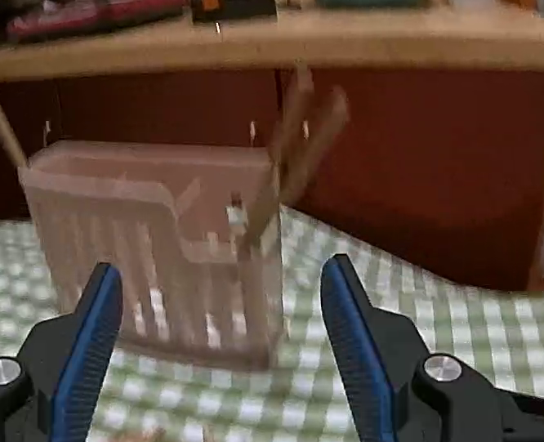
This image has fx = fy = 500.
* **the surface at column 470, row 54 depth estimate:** 53 cm.
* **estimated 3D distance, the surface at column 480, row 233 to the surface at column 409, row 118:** 19 cm.
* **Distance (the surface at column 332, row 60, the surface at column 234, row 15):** 26 cm.
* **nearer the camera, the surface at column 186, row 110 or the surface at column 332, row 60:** The surface at column 332, row 60.
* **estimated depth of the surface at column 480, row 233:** 65 cm.
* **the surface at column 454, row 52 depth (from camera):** 54 cm.
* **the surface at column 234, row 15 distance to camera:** 76 cm.
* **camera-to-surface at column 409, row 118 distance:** 61 cm.
